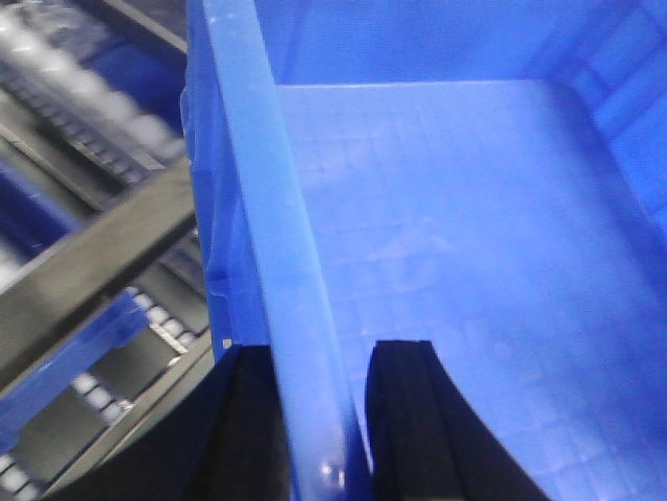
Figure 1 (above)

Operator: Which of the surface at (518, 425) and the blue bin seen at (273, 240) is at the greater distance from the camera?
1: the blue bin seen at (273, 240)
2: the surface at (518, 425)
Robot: 2
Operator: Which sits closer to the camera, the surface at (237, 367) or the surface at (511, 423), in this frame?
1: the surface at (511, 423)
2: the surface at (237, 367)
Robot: 2
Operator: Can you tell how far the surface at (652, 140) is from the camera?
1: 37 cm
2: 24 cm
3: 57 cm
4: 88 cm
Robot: 1
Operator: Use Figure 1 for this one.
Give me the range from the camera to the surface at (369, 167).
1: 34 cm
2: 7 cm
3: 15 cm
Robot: 1
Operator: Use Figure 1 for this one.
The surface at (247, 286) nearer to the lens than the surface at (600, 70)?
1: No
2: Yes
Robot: 2
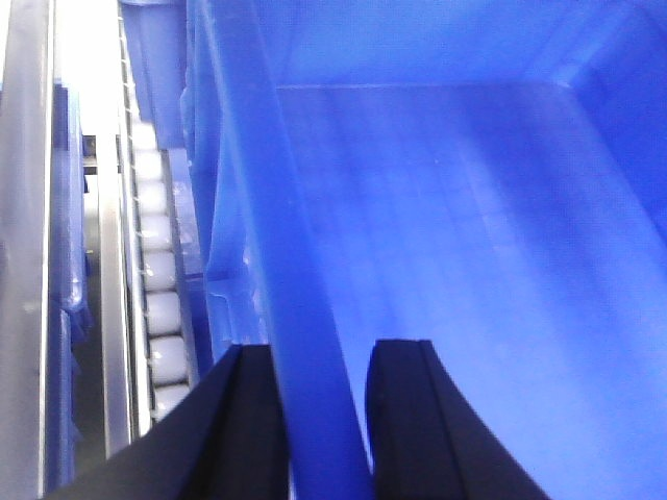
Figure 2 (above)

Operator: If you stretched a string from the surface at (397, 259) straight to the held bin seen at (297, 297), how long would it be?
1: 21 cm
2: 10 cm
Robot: 1
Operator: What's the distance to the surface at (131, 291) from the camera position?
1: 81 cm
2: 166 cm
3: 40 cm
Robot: 3
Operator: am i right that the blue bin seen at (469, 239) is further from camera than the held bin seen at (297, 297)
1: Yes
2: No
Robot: 1
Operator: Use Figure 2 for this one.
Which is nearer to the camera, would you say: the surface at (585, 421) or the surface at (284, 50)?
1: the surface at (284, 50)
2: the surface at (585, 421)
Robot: 2
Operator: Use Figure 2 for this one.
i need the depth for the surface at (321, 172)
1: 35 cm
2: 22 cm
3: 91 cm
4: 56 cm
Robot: 1
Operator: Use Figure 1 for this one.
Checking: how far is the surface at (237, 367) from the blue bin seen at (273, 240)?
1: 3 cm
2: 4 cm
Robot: 1
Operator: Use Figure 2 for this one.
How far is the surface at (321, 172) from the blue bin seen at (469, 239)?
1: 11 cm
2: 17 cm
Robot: 1
